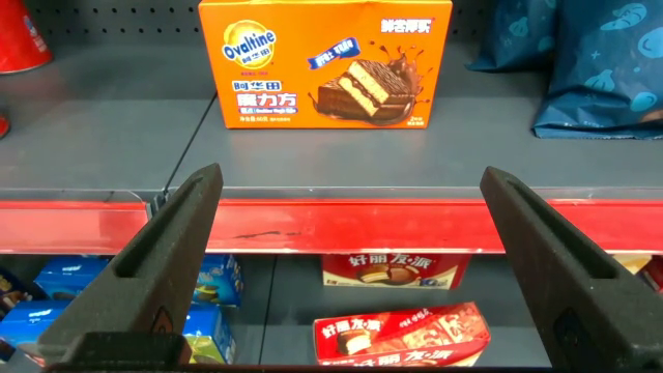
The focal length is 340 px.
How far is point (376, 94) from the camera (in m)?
0.29
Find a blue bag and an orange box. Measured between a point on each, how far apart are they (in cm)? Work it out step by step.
Blue bag: at (601, 52), depth ≈ 27.1 cm
Orange box: at (326, 61), depth ≈ 27.2 cm
Difference across the image ≈ 22.3 cm
Depth difference = 27.2 − 27.1 = 0.1 cm
Straight-line distance = √(difference across the image² + depth difference²) = √(22.3² + 0.1²) = 22.3 cm
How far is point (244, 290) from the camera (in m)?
0.65
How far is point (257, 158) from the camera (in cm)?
27.0
